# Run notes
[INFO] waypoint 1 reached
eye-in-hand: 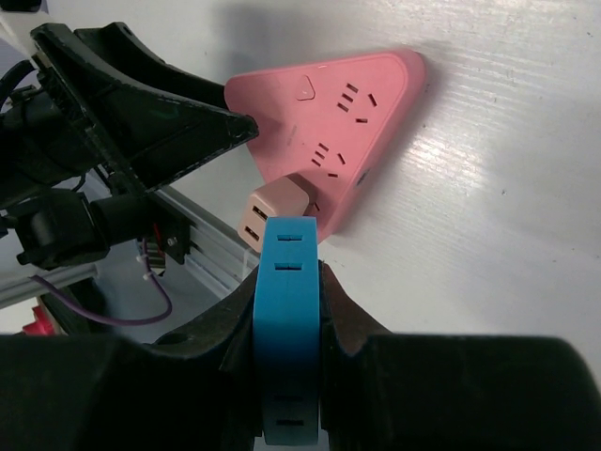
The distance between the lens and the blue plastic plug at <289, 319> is 8.6 cm.
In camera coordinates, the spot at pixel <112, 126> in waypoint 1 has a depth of 21.5 cm.
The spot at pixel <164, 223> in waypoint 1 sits 47.3 cm from the camera.
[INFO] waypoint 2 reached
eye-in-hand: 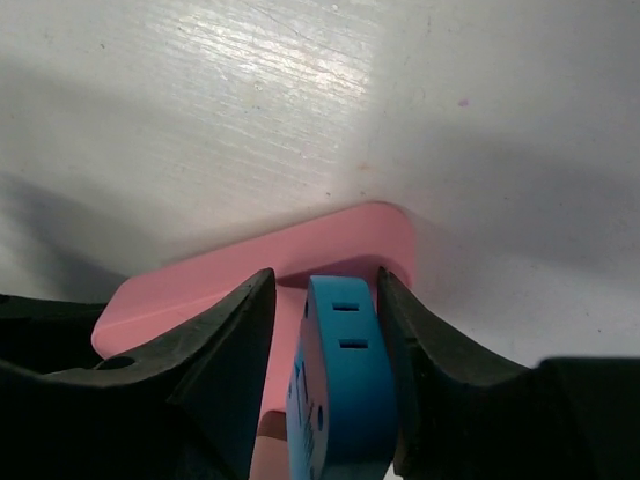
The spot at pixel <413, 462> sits 7.3 cm from the camera.
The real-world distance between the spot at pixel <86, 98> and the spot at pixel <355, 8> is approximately 11.6 cm.
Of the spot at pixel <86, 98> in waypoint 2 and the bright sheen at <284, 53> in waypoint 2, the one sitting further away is the spot at pixel <86, 98> in waypoint 2.
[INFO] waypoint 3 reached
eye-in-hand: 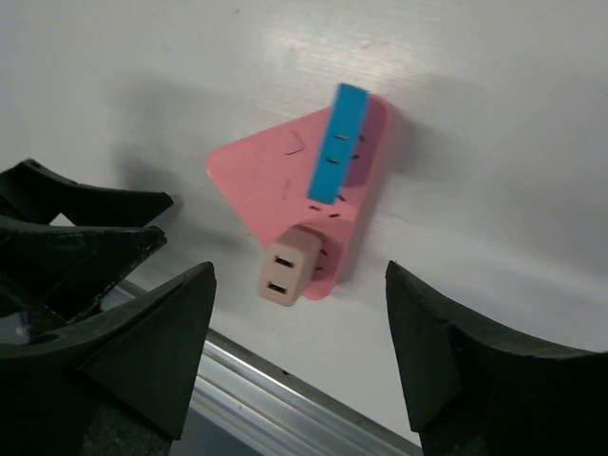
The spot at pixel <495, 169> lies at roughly 23.9 cm from the camera.
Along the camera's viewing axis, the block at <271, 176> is 26.1 cm out.
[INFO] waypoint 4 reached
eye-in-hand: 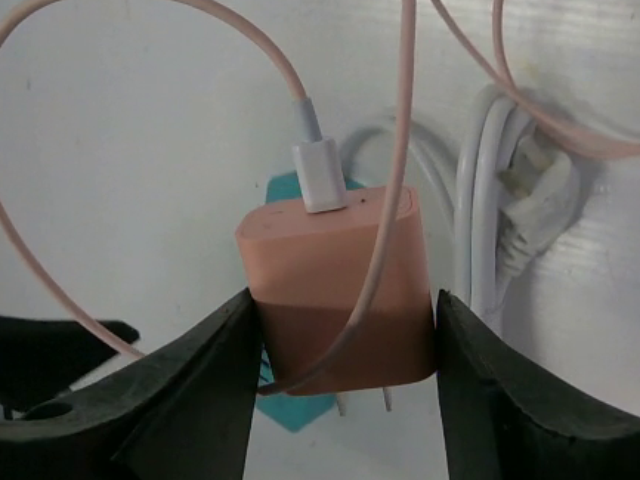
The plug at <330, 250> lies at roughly 12.7 cm from the camera.
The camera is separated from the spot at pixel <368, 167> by 30.9 cm.
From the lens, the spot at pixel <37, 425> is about 6.6 cm away.
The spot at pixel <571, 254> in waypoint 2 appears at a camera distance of 15.4 cm.
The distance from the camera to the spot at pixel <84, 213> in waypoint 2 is 22.1 cm.
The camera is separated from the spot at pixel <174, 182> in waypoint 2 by 19.2 cm.
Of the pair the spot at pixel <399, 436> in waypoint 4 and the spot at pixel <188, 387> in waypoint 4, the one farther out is the spot at pixel <399, 436> in waypoint 4.
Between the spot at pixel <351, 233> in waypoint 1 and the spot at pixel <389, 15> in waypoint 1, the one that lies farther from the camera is the spot at pixel <351, 233> in waypoint 1.
